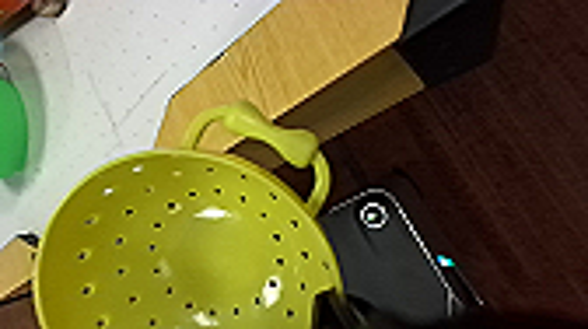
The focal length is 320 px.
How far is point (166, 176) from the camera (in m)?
0.16
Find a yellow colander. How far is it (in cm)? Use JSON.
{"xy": [183, 246], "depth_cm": 17.8}
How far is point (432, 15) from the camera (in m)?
0.15
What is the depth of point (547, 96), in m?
0.74
